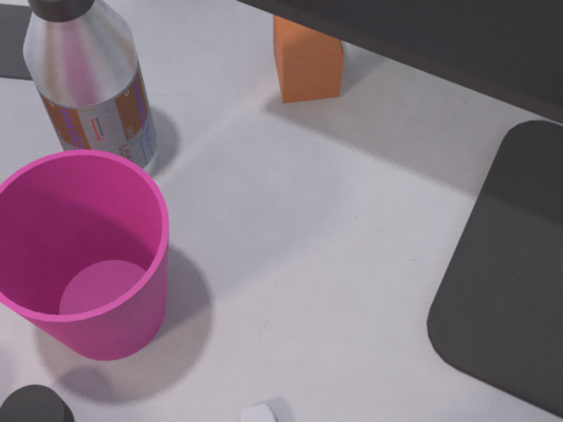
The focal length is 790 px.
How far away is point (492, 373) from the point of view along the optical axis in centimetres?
40.2

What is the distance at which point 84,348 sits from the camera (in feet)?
1.256

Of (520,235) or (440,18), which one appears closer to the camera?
(440,18)

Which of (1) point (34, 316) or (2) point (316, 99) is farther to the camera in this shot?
(2) point (316, 99)

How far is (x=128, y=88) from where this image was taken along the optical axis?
1.293 ft

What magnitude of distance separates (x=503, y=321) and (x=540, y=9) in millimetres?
179

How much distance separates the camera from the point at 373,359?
0.416m

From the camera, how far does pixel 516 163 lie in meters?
0.463

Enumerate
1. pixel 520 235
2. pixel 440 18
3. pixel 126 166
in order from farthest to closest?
pixel 520 235
pixel 126 166
pixel 440 18

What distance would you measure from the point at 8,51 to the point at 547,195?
1.142 feet

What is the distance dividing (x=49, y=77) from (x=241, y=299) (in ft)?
0.506

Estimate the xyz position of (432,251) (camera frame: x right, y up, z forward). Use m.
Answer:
(0.086, -0.023, 0.446)

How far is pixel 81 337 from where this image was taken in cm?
35.7

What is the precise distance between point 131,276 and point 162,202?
3.66 inches

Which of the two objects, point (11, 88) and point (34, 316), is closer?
point (34, 316)

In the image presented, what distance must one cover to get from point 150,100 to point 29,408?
20.6 cm

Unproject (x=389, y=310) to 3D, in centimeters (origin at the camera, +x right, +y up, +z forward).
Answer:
(5.9, -5.4, 42.9)

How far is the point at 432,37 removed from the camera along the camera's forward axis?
1.109ft

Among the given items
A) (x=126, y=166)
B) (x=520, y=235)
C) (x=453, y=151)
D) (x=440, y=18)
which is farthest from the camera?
(x=453, y=151)

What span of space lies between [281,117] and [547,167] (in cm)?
16.2

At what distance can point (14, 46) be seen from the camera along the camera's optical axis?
51.2cm

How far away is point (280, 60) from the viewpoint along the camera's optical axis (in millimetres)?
474

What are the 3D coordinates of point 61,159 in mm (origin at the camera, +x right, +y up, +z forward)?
(-103, 24, 367)
